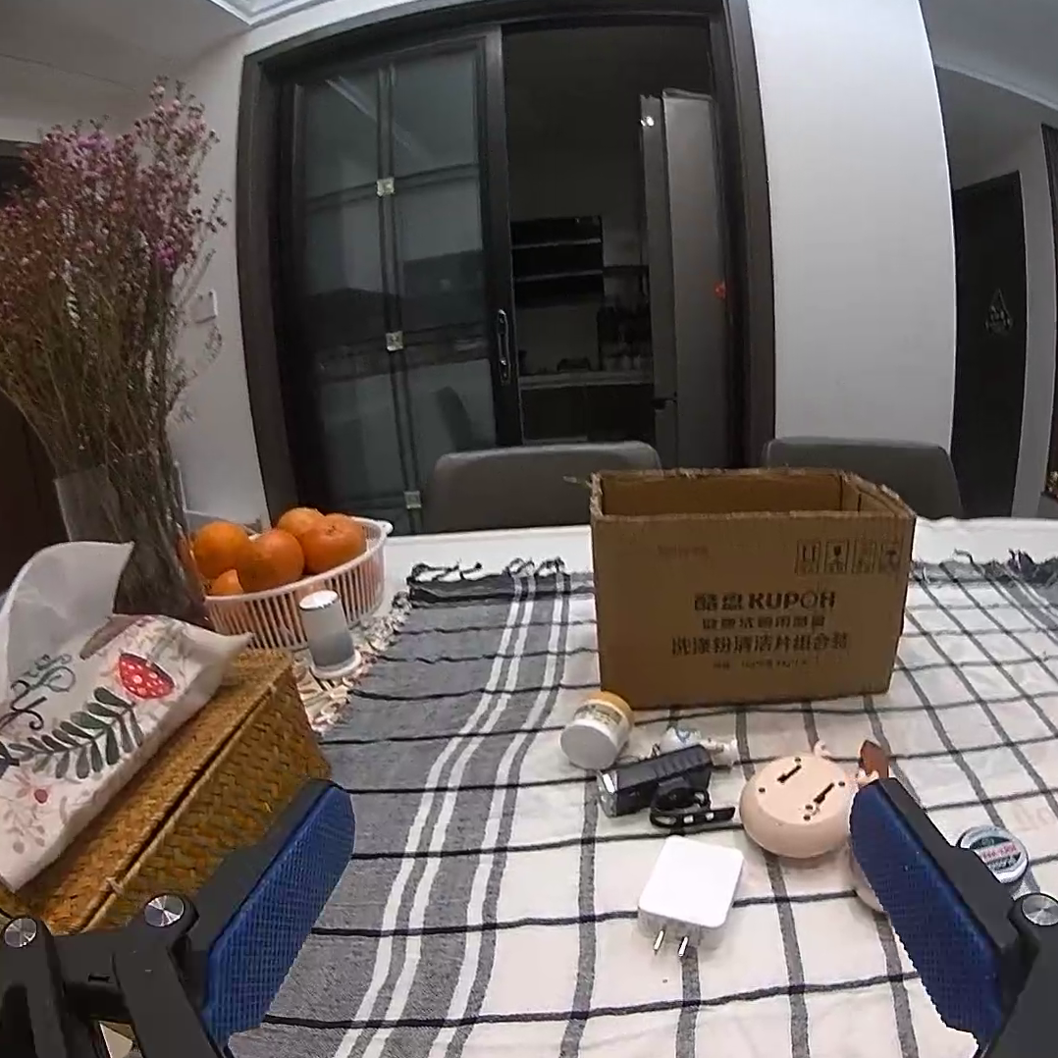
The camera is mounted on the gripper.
Sliding the white charger over to the open cardboard box at pixel <752, 599> would move it in the image in this vertical direction: up.
In this photo, the way the small pill bottle must go, left or right, to reach the tissue pouch is left.
Left/right direction to push the small white cylinder to the open cardboard box at pixel <752, 599>: right.
Pushing the white charger to the small white cylinder moves it, in depth from the camera, farther
